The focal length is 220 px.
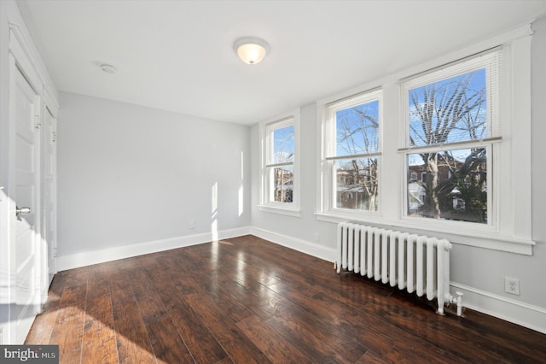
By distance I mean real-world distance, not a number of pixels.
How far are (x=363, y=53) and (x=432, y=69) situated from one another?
31.5 inches

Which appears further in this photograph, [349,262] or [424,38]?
[349,262]

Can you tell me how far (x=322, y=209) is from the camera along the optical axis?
3516mm

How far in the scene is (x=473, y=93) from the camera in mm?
2182

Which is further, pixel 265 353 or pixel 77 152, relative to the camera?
pixel 77 152

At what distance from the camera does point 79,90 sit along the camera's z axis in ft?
10.1

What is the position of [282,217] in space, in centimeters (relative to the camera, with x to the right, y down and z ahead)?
(18, 67, 421)

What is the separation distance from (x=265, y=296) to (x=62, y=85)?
12.1ft

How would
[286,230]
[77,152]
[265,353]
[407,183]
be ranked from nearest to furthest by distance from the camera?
[265,353] < [407,183] < [77,152] < [286,230]

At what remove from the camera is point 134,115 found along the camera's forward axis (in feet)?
11.9

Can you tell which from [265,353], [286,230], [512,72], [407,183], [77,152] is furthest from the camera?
[286,230]

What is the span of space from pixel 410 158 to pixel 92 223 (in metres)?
4.38

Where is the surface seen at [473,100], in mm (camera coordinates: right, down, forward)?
(1955, -793, 2180)

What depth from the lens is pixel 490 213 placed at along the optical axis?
208 centimetres

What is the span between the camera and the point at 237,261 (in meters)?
3.33

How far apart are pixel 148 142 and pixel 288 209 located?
2.66 m

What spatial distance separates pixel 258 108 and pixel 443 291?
3482 mm

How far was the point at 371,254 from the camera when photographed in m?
2.60

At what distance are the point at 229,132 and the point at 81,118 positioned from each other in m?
2.38

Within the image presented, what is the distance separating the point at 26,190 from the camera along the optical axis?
1.87 meters

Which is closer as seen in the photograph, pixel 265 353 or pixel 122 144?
pixel 265 353

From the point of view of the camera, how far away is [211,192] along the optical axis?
447 centimetres

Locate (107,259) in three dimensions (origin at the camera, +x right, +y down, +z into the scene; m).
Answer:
(-2.49, 1.16, 3.36)
